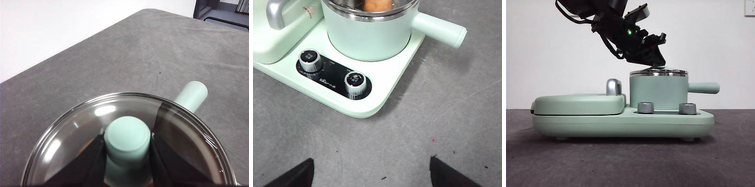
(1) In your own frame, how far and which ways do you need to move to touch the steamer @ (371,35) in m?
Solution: 0.001 m left, 0.064 m up, 0.231 m forward
